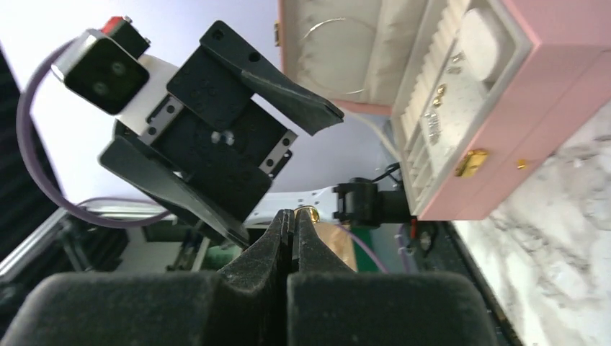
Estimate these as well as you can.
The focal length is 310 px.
Query: i need the depth for pixel (511,130)
Give it in mm.
Result: 244 millimetres
Query: Pixel (511,130) is how far from pixel (273,201) (mm)?
Result: 418 millimetres
Query: Estimate the distance that separates pixel (357,213) and pixel (292,205). Give it in mm.
Result: 119 millimetres
